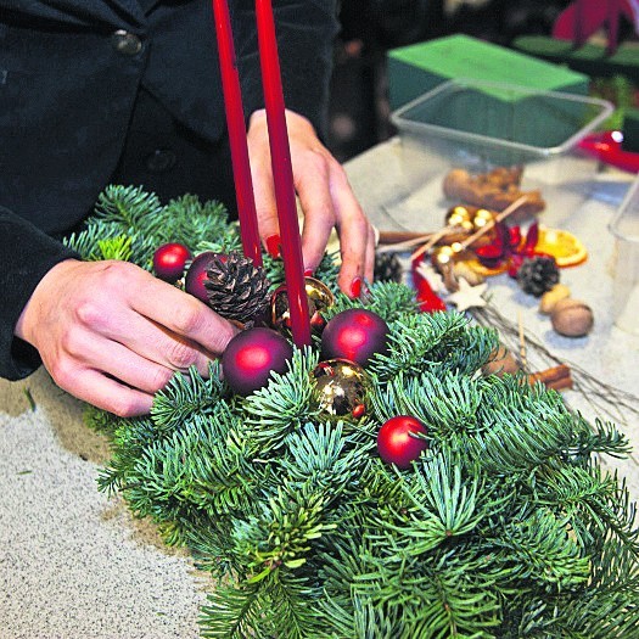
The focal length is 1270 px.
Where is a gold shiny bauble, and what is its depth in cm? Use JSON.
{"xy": [314, 306], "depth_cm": 103.3}
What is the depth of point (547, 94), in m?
1.66
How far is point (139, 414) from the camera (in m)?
1.01
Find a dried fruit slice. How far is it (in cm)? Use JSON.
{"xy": [561, 247], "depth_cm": 144.0}
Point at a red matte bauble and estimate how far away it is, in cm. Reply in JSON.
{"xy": [254, 359], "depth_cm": 94.8}
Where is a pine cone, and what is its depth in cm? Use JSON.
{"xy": [236, 287], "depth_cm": 96.7}
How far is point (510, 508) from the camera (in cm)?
90.5
